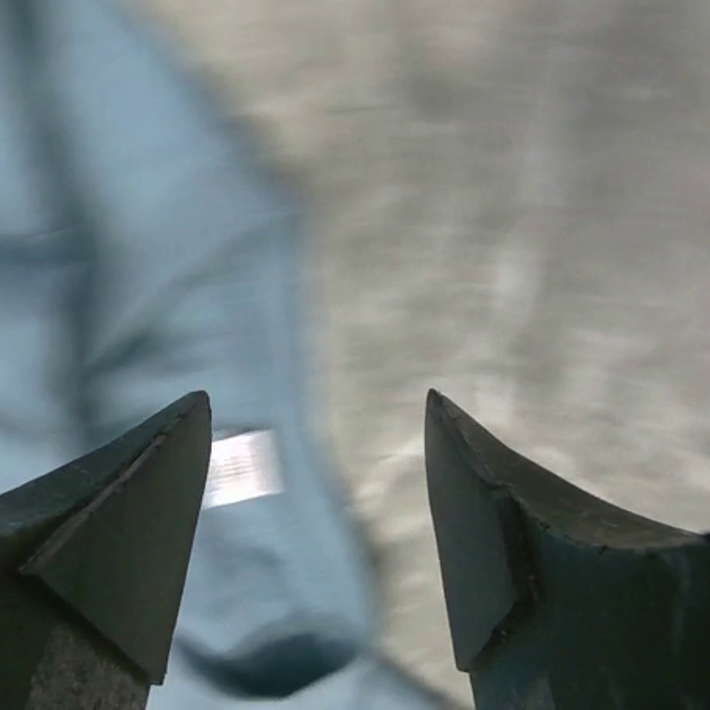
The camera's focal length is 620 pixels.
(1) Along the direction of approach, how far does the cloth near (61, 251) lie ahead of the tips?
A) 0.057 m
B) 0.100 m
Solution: A
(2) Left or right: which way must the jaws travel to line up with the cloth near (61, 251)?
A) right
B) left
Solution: B
